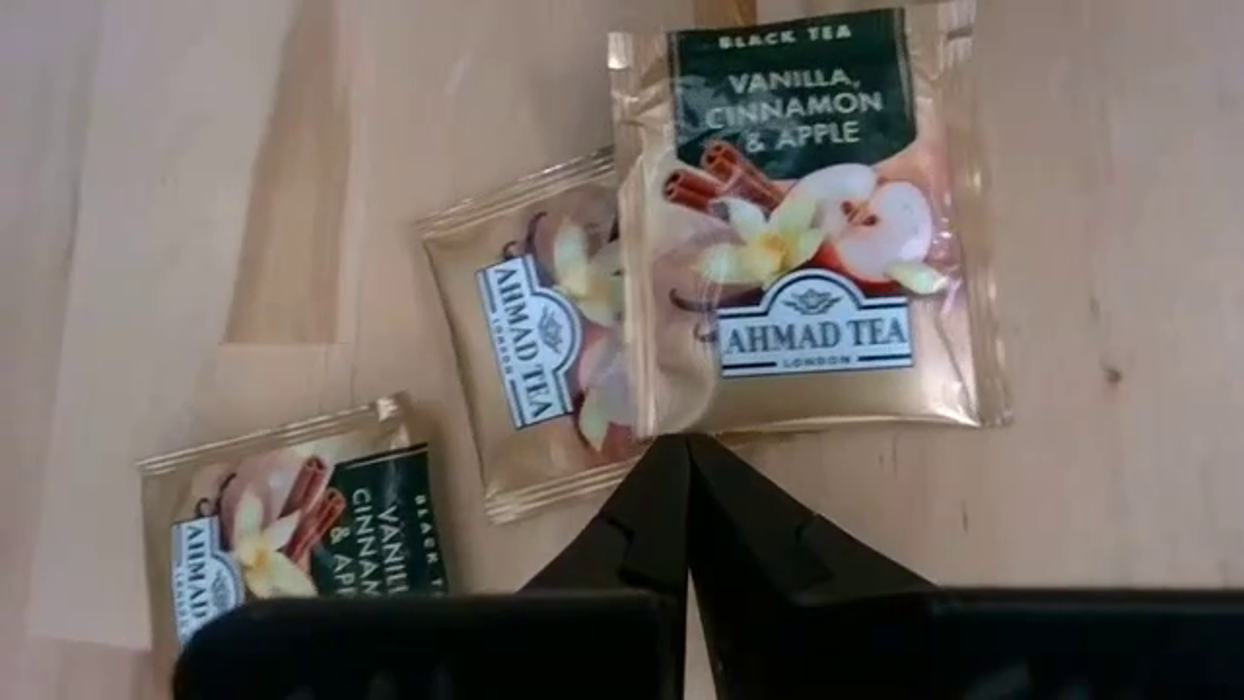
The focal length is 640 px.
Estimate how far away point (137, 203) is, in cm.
15.8
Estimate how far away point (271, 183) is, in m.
0.149
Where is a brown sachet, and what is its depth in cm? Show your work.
Pixel: (801, 191)
Edge pixels: (623, 239), (981, 211)
Span in the image = √((981 - 623)² + (239 - 211)²) = 359 px
True span ≈ 6.3 cm
Depth = focal length × true span / span in the image = 640 × 6.3 / 359 = 11.2 cm
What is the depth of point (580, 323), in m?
0.122
